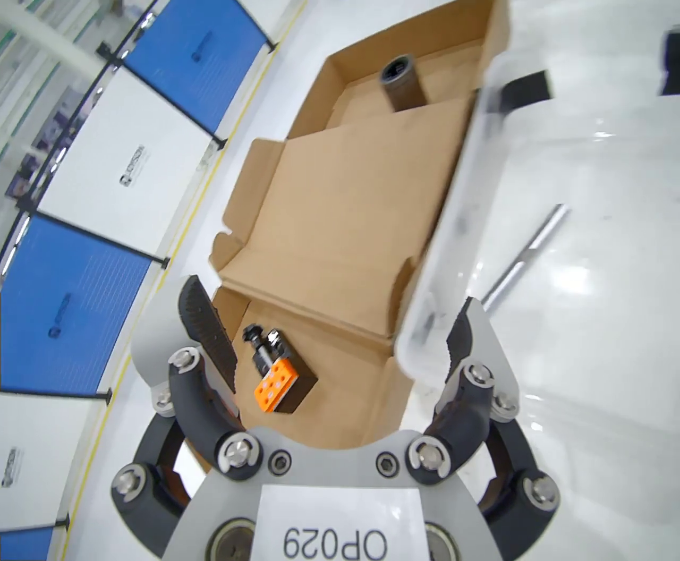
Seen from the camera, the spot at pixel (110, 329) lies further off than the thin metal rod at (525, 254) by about 199.0 centimeters.
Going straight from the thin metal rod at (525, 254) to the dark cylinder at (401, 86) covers 27.7 centimeters.
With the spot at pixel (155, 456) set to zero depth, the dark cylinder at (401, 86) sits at 26.5 centimeters.
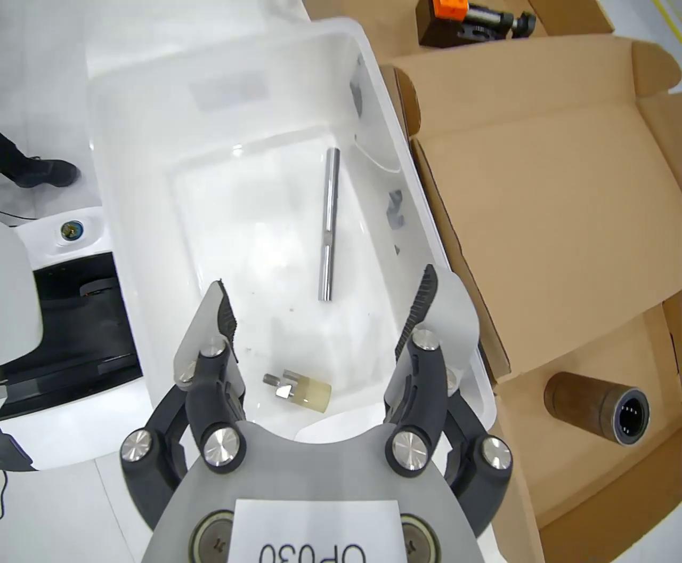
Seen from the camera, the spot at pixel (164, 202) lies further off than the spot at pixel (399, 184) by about 6.9 centimeters.
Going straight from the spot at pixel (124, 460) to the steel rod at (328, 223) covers 21.3 centimeters.
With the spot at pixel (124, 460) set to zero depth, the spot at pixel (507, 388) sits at 18.4 centimeters.
